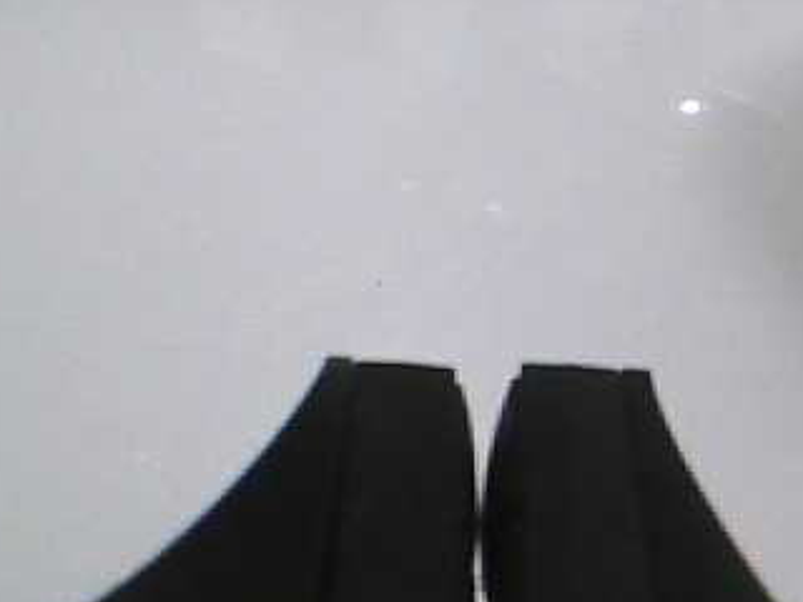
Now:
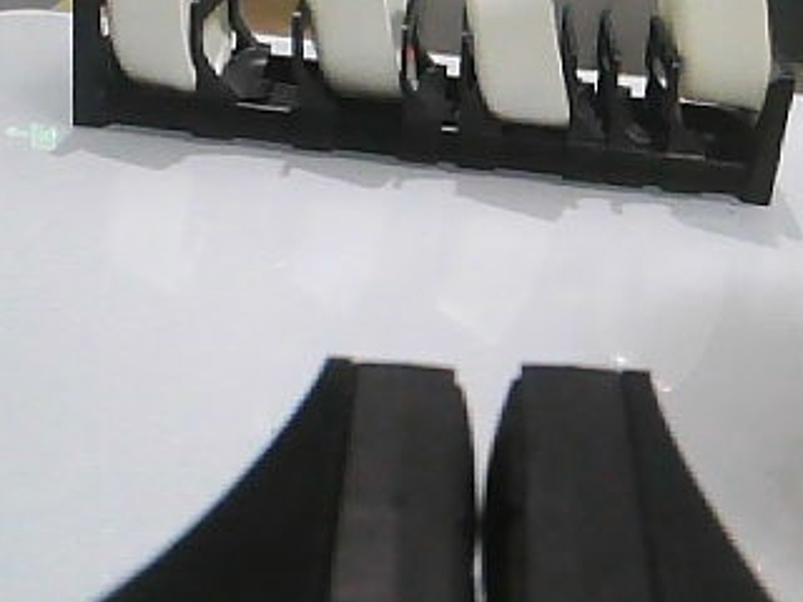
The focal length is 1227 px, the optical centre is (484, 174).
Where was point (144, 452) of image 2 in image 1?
[257, 318]
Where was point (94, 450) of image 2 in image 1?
[210, 320]
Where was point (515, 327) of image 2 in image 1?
[606, 119]
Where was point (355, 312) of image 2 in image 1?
[447, 125]
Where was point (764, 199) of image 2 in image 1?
out of view
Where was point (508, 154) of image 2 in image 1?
out of view
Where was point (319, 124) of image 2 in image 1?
out of view
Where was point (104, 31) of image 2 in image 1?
out of view
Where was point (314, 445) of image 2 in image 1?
on the gripper
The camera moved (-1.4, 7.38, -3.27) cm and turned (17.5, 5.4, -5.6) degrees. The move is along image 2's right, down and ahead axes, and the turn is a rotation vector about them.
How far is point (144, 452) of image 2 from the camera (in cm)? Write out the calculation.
In image 1: (257, 318)
Lens distortion: small
Without the rotation = (257, 318) rotated by (-17.5, -5.4, 5.6) degrees = (74, 701)
Disparity in y = 701 − 452 = 249 px
Pixels from centre = 701 − 174 = 527 px
Depth = (focal length × move down − pixels from centre × move ahead) / disparity = (1227 × 7.38 − 527 × (-3.27)) / 249 = (9055.26 − (-1723.29)) / 249 = 10778.55 / 249 = 43.3 cm
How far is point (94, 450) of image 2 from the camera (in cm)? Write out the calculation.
In image 1: (210, 320)
Lens distortion: small
Without the rotation = (210, 320) rotated by (-17.5, -5.4, 5.6) degrees = (21, 699)
Disparity in y = 699 − 450 = 249 px
Pixels from centre = 699 − 174 = 525 px
Depth = (focal length × move down − pixels from centre × move ahead) / disparity = (1227 × 7.38 − 525 × (-3.27)) / 249 = (9055.26 − (-1716.75)) / 249 = 10772.01 / 249 = 43.3 cm
